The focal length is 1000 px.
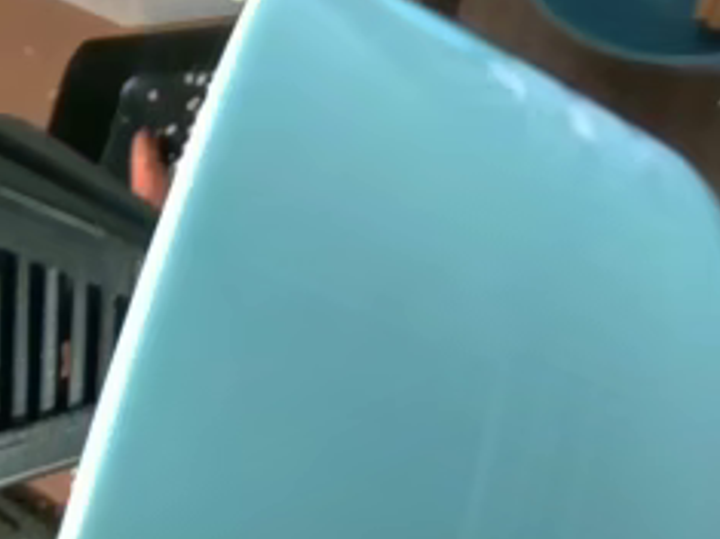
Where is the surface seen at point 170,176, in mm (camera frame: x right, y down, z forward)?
(-114, -55, 586)

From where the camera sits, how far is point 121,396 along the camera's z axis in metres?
0.059

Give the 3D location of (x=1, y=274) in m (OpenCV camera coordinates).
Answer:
(-0.058, 0.001, 0.156)

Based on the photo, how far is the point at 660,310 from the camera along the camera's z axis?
7.6 cm

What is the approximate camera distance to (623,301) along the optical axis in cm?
7.5

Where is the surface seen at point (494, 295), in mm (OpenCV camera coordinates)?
(9, 2, 70)

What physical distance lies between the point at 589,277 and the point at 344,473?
24 mm

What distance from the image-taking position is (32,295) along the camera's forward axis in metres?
0.158

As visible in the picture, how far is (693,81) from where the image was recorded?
1.209ft

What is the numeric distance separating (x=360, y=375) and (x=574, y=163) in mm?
26

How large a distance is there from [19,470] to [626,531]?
116 mm

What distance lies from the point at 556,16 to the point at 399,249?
30.3 centimetres

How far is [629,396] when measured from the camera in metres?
0.073

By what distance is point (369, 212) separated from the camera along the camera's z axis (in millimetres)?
68

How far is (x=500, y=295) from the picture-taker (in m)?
0.071

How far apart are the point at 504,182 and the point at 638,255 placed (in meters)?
0.012

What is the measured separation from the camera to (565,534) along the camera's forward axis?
0.226 feet
